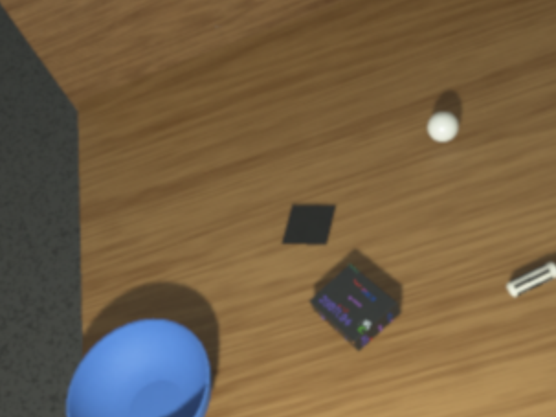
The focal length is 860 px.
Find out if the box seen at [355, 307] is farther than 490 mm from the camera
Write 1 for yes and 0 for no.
1
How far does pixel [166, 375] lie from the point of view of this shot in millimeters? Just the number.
1100
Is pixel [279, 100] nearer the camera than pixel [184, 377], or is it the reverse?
pixel [184, 377]
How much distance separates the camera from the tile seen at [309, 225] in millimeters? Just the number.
1178
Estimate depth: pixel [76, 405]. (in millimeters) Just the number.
1060
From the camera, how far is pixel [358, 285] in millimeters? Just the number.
1067
